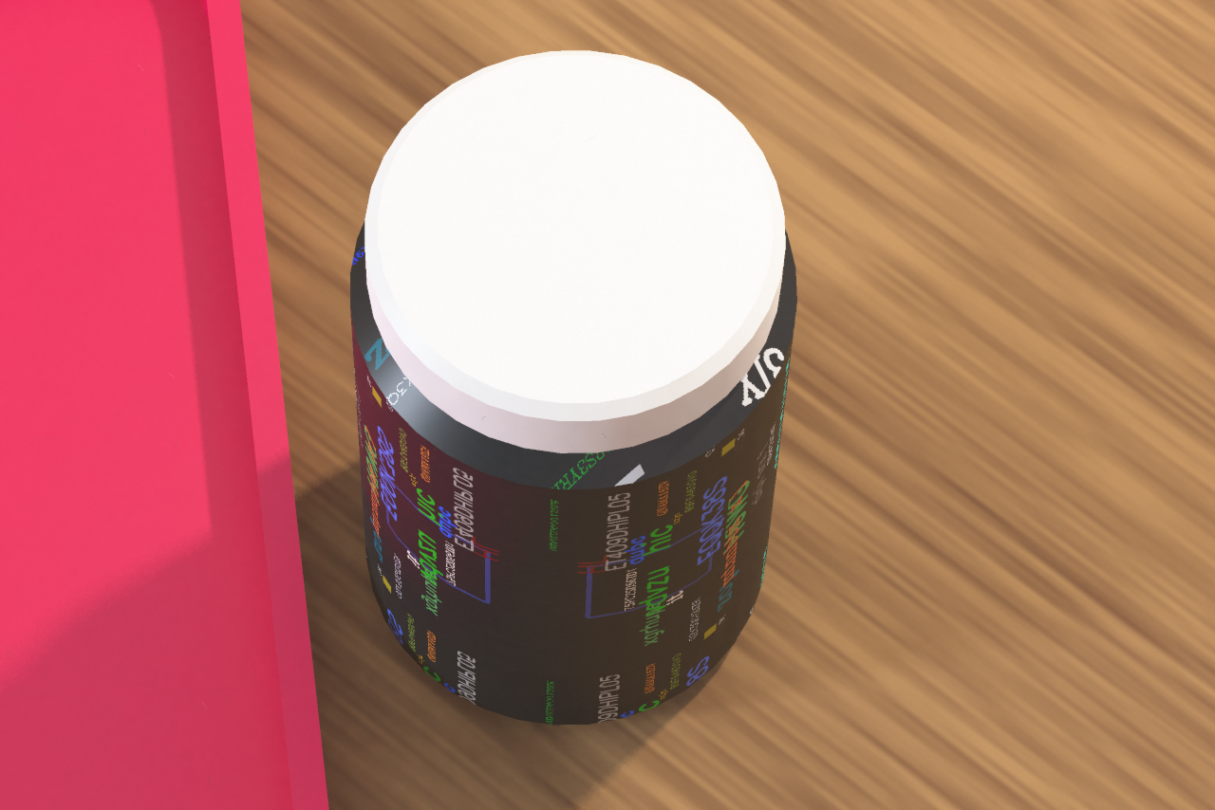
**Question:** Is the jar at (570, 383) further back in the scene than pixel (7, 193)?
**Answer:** no

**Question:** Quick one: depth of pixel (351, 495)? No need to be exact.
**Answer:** 83 cm

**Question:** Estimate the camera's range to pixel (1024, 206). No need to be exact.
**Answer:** 86 cm

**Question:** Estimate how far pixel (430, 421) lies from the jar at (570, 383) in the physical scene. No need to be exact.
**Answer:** 3 cm

